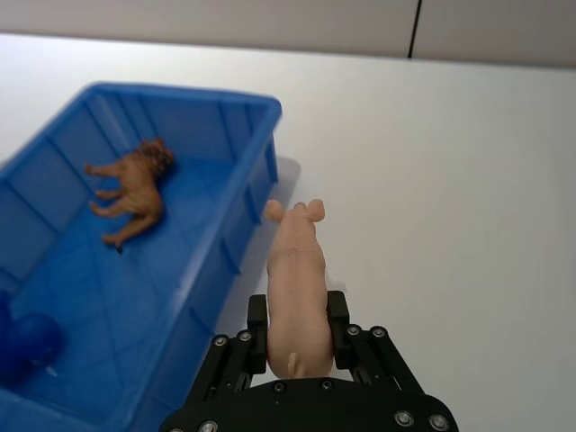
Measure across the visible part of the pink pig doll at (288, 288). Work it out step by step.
Actual span ~ 2.7 cm
Edges: (267, 289), (327, 288)
Span in pixels = sqrt((327 - 267)**2 + (289 - 288)**2) = 60 px
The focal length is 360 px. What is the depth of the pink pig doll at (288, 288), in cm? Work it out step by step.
Distance from the camera = focal length * actual span / span in pixels = 360 * 2.7 / 60 = 16.2 cm
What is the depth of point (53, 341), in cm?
22.6
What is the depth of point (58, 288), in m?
0.260
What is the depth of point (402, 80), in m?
0.385
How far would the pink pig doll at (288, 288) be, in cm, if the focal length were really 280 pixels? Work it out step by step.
Distance from the camera = focal length * actual span / span in pixels = 280 * 2.7 / 60 = 12.6 cm
